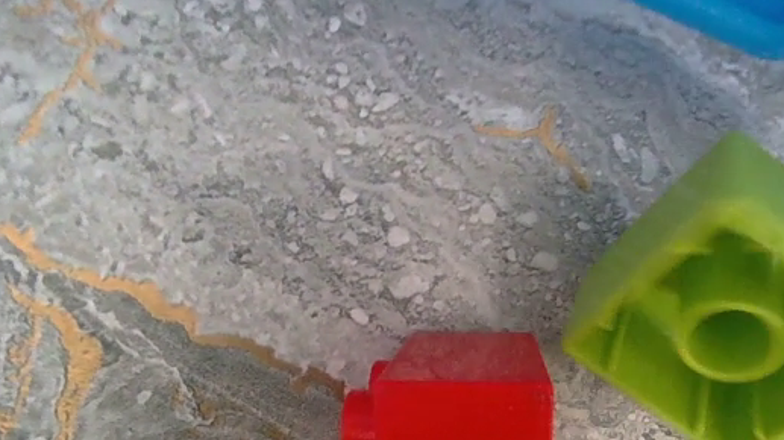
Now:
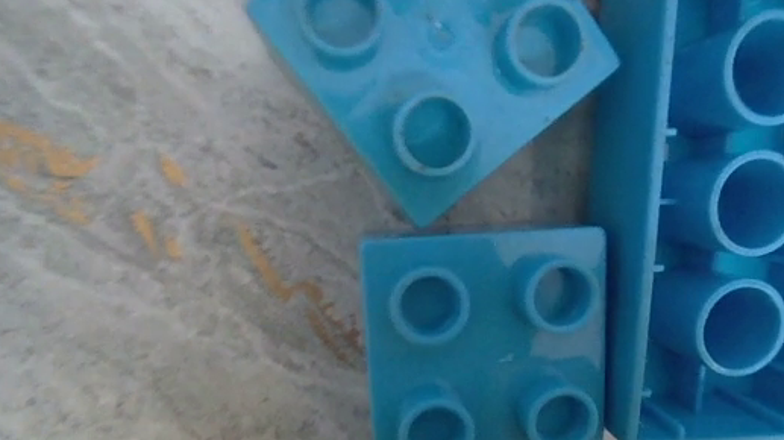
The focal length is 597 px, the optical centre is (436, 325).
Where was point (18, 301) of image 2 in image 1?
out of view
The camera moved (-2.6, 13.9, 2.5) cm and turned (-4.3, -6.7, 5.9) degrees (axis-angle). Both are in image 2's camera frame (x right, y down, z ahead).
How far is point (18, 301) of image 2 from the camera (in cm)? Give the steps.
In image 1: out of view, so can't triangulate
Depth ~ 8.5 cm
